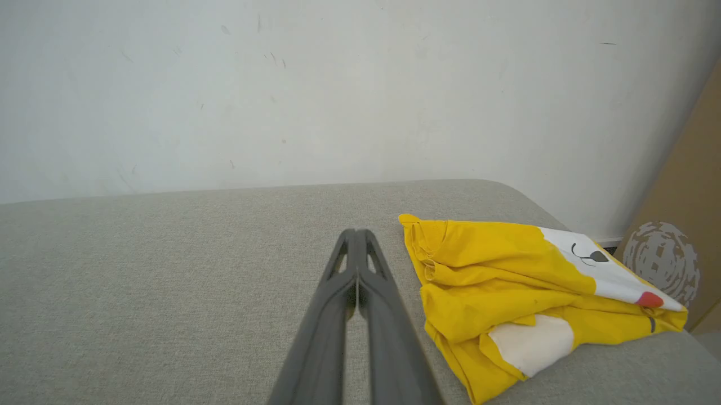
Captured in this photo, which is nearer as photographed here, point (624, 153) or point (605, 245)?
point (624, 153)

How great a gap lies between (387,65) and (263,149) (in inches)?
12.42

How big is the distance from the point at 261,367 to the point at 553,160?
0.737 meters

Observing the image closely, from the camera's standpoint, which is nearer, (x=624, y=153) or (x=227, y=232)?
(x=227, y=232)

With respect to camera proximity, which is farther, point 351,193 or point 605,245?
point 605,245

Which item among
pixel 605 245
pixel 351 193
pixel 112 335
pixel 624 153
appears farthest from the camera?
pixel 605 245

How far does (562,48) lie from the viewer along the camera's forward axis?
21.01 inches

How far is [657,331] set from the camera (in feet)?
0.754

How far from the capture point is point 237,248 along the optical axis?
0.320 meters

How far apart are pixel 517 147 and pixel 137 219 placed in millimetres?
741

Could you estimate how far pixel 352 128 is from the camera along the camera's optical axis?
0.600m

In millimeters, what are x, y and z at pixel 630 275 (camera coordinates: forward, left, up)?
(261, -266, -73)

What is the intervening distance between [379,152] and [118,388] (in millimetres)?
549

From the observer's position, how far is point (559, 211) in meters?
0.732

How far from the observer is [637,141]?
637 mm

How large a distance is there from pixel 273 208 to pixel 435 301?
26.9 cm

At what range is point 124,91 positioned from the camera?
541 millimetres

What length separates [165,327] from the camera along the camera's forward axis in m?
0.231

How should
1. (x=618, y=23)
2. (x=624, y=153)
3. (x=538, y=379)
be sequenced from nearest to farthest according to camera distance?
1. (x=538, y=379)
2. (x=618, y=23)
3. (x=624, y=153)

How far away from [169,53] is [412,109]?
48.4 cm

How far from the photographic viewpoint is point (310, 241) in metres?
0.328

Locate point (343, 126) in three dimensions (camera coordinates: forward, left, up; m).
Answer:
(0.596, 0.034, 0.161)

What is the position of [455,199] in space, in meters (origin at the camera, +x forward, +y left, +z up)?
(0.439, -0.153, 0.003)
